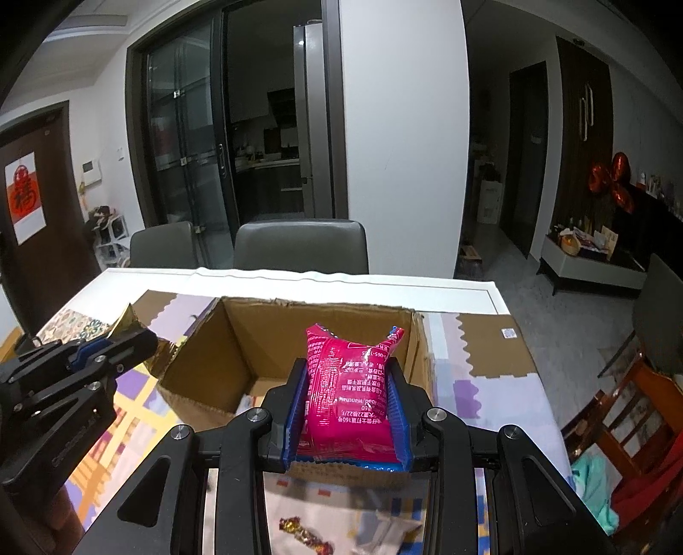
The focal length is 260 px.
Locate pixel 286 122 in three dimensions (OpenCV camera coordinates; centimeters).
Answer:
(-81.5, -235.3, 300.0)

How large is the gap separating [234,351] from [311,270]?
14.78 inches

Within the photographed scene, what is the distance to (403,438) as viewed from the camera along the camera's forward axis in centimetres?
6.6

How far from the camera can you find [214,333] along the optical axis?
279mm

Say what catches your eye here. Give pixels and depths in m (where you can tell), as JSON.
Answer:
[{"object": "wooden chair", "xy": [632, 406]}, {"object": "open cardboard box", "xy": [239, 342], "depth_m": 0.331}, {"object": "pink snack bag", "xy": [346, 389], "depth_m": 0.091}]

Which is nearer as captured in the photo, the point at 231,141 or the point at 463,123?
the point at 463,123

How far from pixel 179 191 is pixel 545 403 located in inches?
82.78

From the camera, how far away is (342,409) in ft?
0.280

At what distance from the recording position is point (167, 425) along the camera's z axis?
292 millimetres

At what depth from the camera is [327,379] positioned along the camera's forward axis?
0.094m

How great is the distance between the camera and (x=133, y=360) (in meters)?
0.108

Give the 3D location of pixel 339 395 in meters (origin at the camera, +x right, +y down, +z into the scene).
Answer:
(-0.002, 0.036, 0.089)

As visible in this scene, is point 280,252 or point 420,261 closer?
point 280,252

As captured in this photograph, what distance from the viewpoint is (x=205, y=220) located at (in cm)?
160.3

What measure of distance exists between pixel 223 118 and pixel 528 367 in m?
1.730

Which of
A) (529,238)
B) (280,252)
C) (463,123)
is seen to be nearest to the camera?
(280,252)

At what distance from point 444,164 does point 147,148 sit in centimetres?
197.6

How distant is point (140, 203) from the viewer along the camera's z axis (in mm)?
1444
